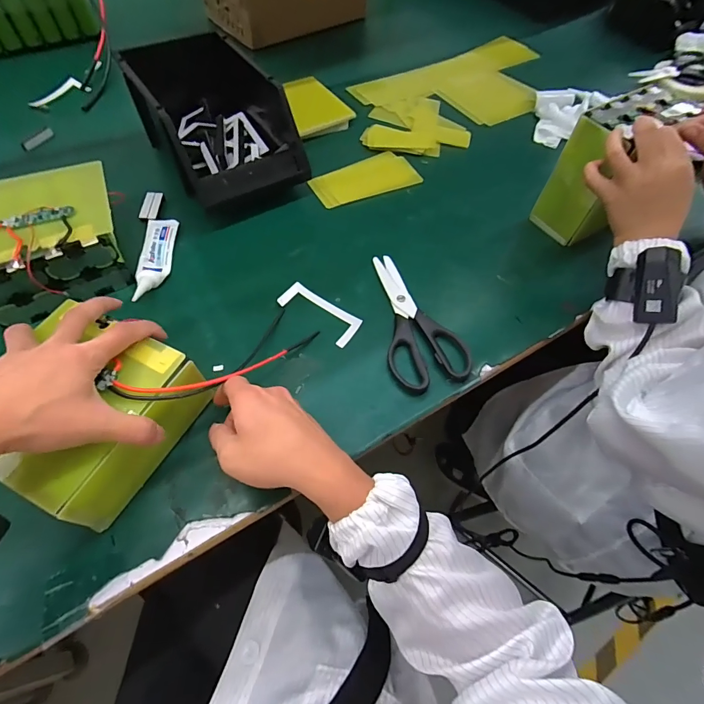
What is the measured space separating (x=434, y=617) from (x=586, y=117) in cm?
50.2

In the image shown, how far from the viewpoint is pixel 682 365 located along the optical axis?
33.9cm

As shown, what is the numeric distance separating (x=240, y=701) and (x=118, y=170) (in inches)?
26.16

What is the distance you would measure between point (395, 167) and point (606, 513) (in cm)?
56.5

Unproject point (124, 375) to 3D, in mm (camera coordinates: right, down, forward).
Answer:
(-188, 19, 320)

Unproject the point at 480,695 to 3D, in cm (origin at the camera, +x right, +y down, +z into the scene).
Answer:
(8.2, 22.0, 24.8)

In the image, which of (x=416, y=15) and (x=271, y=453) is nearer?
(x=271, y=453)

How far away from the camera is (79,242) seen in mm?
400

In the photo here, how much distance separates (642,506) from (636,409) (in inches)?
8.72

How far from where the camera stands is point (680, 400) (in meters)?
0.319

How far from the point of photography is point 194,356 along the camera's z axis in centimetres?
41.6

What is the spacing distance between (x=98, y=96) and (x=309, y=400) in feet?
2.246

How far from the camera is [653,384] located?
0.349 m

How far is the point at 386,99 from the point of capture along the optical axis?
686mm

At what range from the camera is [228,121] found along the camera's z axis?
0.588 m

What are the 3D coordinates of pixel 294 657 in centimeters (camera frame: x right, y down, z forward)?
(-5.5, 29.4, 37.3)

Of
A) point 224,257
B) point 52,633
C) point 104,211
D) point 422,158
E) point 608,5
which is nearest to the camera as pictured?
point 52,633

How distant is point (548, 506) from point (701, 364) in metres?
0.341

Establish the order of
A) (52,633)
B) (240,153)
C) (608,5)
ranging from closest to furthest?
(52,633) < (240,153) < (608,5)

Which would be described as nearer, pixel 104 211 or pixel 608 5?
pixel 104 211

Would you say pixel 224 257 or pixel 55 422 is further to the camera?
pixel 224 257

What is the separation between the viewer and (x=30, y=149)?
0.585 meters

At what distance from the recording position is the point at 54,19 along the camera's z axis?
713mm
